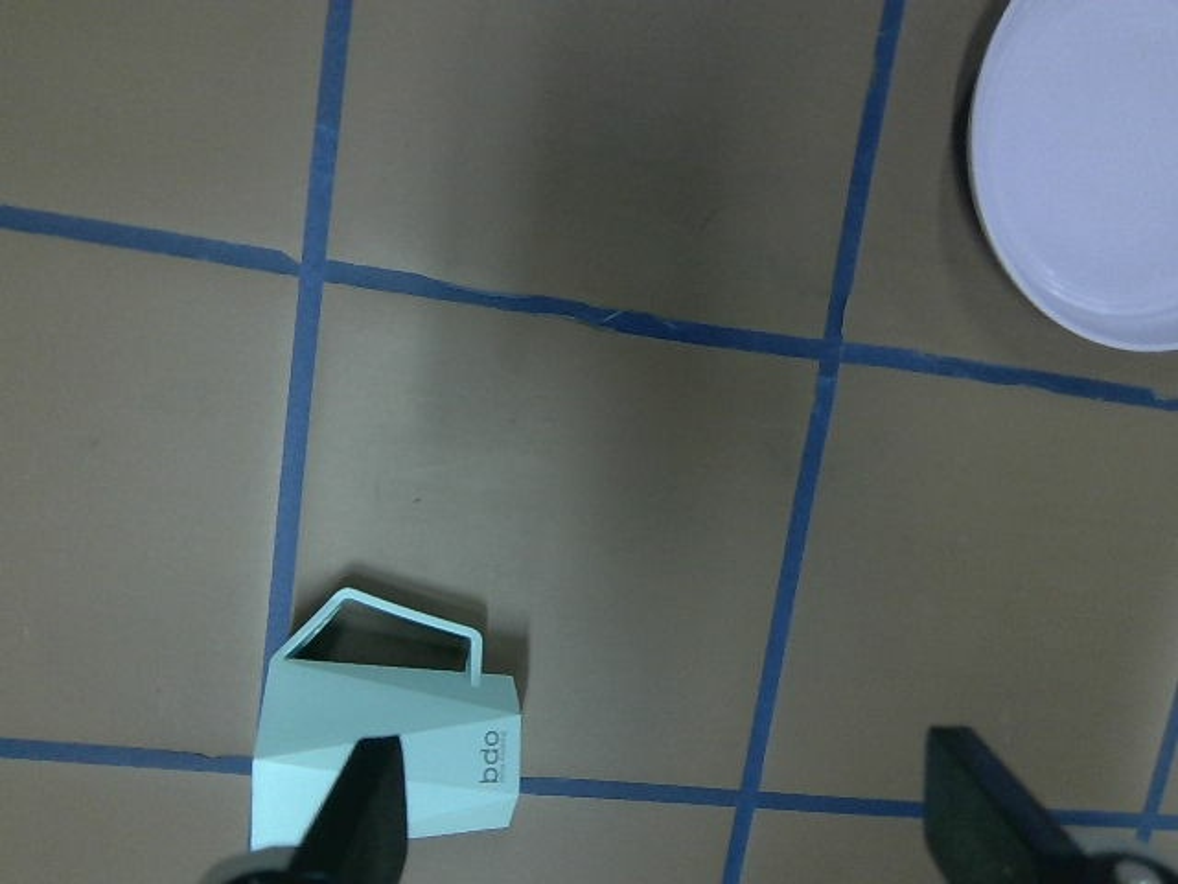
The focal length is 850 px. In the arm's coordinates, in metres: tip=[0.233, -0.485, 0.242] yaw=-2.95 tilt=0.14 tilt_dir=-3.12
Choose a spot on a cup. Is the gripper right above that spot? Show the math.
Cup: at (451, 752)
Spot straight below the gripper: (549, 496)
Error right in the picture: about -0.049 m
Error up in the picture: about -0.094 m
Picture right, in the arm's axes = (cos(yaw), sin(yaw)) = (cos(-2.95), sin(-2.95)) = (-0.982, -0.190)
Picture up, in the arm's axes = (-sin(yaw), cos(yaw)) = (0.190, -0.982)
Move = error right * picture right + error up * picture up = -0.049 * (-0.982, -0.190) + (-0.094) * (0.190, -0.982) = (0.030, 0.102) m
New position = tip + move = (0.233, -0.485) + (0.030, 0.102) = (0.263, -0.383) m
Length of the move = sqrt(0.030^2 + 0.102^2) = 0.106 m
Lined up (within 0.02 m)? 0.106 >= 0.02, so no
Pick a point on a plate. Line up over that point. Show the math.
Plate: at (1085, 174)
Spot straight below the gripper: (549, 496)
Error right in the picture: about 0.261 m
Error up in the picture: about 0.146 m
Picture right, in the arm's axes = (cos(yaw), sin(yaw)) = (cos(-2.95), sin(-2.95)) = (-0.982, -0.190)
Picture up, in the arm's axes = (-sin(yaw), cos(yaw)) = (0.190, -0.982)
Move = error right * picture right + error up * picture up = 0.261 * (-0.982, -0.190) + 0.146 * (0.190, -0.982) = (-0.229, -0.193) m
New position = tip + move = (0.233, -0.485) + (-0.229, -0.193) = (0.004, -0.678) m
Length of the move = sqrt((-0.229)^2 + (-0.193)^2) = 0.299 m
Lined up before moving (within 0.02 m)? 0.299 >= 0.02, so no
